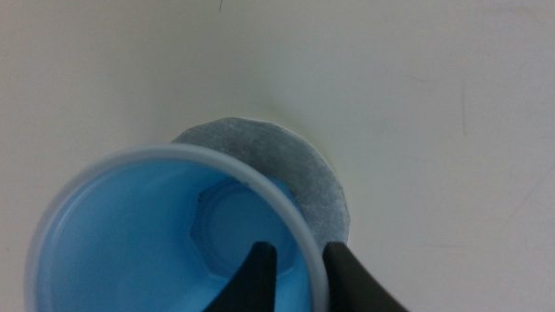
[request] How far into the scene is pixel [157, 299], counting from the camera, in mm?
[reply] 156mm
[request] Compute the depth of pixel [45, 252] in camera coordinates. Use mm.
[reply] 180mm
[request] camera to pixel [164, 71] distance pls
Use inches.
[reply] 6.6in
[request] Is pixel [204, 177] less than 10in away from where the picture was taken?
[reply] yes
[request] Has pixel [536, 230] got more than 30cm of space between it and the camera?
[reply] no
